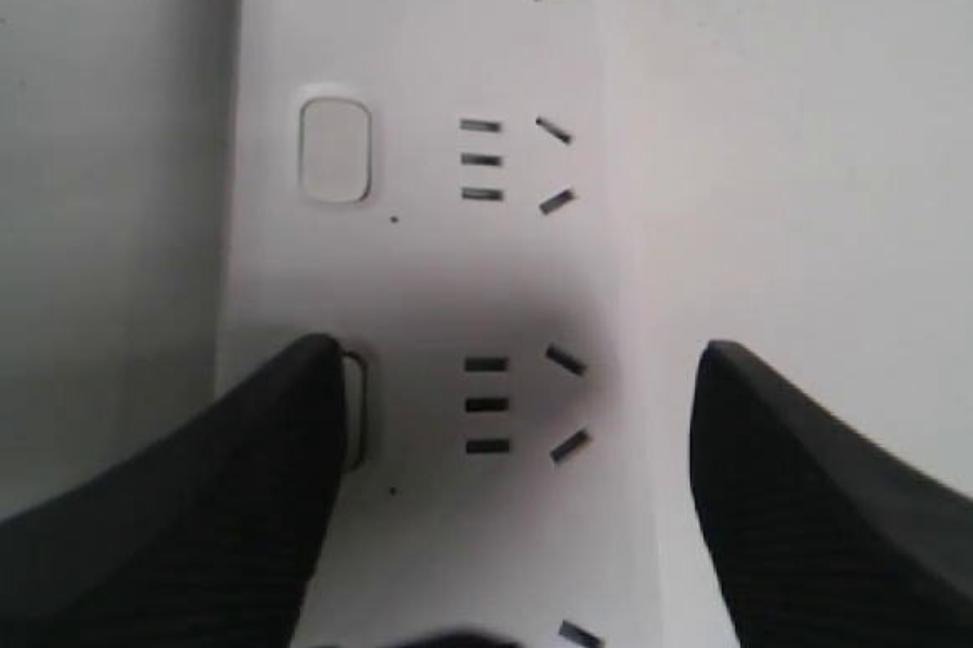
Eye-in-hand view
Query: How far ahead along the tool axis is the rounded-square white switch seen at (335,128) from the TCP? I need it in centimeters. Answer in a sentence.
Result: In the pointing direction, the distance still to close between the jaws and the rounded-square white switch seen at (335,128) is 2.3cm.
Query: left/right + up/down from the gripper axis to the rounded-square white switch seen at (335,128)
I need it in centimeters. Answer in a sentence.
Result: To center the rounded-square white switch seen at (335,128) on the tool axis, the gripper moves 2.8cm to the left and 4.1cm up.
